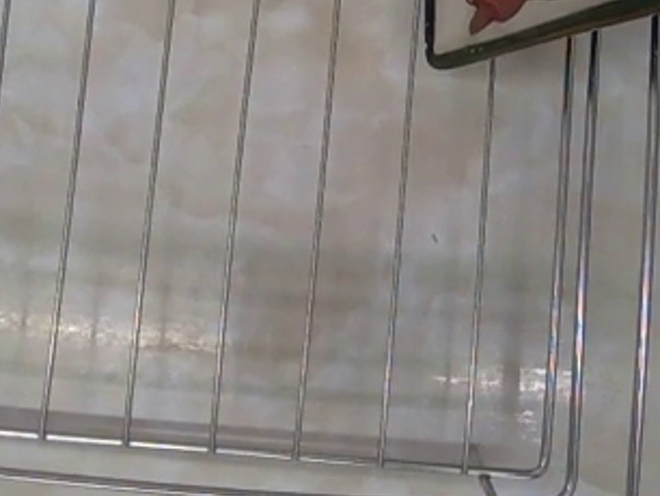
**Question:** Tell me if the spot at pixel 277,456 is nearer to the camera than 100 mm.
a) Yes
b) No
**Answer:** b

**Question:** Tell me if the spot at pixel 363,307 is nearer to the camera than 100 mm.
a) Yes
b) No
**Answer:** b

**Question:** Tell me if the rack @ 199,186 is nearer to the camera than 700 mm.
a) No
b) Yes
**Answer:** b

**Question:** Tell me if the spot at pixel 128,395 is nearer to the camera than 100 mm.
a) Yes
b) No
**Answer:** b

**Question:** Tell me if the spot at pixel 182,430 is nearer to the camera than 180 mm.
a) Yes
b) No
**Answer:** b

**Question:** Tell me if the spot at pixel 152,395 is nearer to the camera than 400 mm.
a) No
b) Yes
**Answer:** b

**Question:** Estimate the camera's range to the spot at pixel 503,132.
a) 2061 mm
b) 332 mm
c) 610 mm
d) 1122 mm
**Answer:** b

